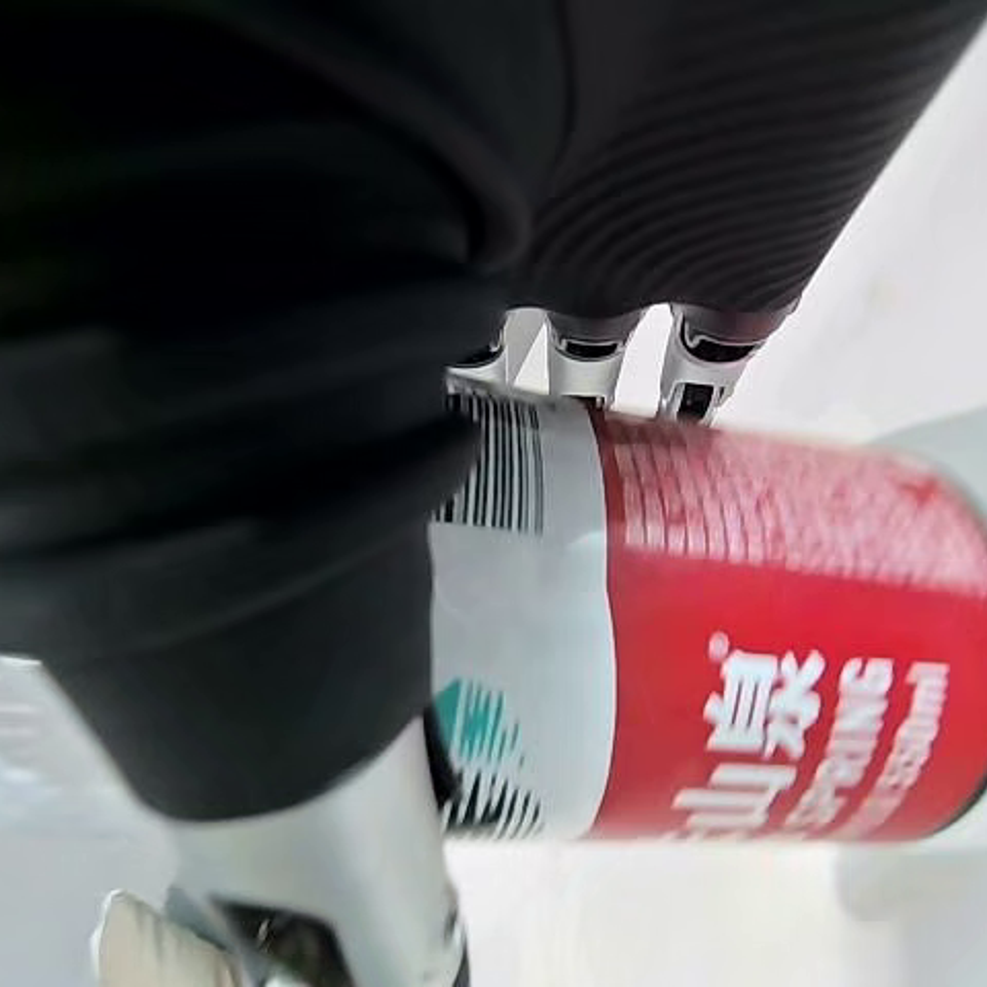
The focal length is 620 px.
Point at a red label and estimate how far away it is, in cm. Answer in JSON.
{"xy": [813, 611], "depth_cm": 9.4}
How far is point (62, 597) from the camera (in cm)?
4.8
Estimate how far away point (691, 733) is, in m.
0.087
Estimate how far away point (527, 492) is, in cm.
9.0
